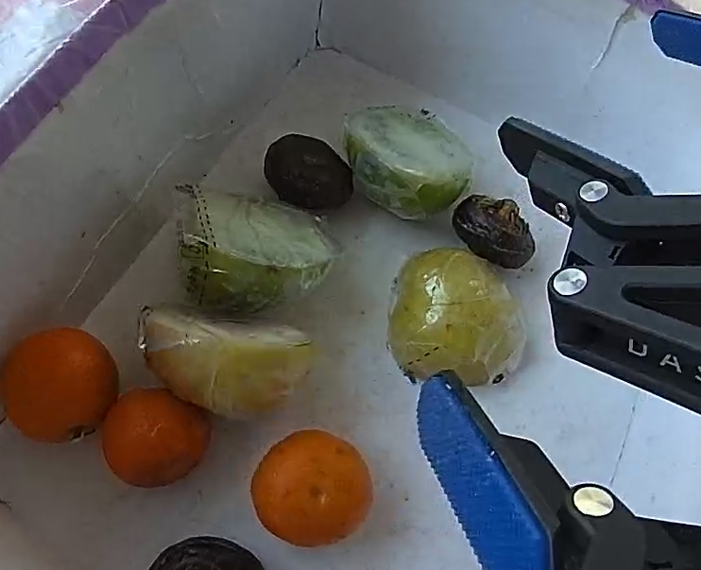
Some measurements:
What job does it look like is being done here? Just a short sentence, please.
A gripper seems to be reaching for a piece of produce to pick it up.
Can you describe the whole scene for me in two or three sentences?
A pale box with a purple edge holds three round orange fruits, several greenish or yellowish pieces wrapped in clear plastic, and a few dark, wrinkled items. Black gripper jaws with blue tips reach in from the right, with one blue tip close to a wrapped yellow-green piece.
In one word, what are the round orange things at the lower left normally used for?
Eating
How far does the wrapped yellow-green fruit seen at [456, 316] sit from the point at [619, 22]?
16.3cm
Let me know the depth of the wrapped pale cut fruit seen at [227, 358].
18.2cm
